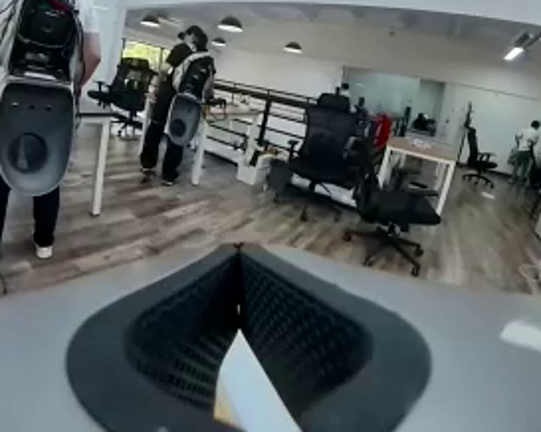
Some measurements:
pixel [484, 240] depth estimate (metres) = 3.12
pixel [486, 153] depth estimate (metres) = 5.42
pixel [119, 250] depth estimate (metres) = 1.77
pixel [474, 117] depth estimate (metres) = 5.27
pixel [216, 189] depth estimate (metres) = 3.04
pixel [80, 216] depth estimate (metres) = 1.93
pixel [115, 179] depth value (metres) = 2.65
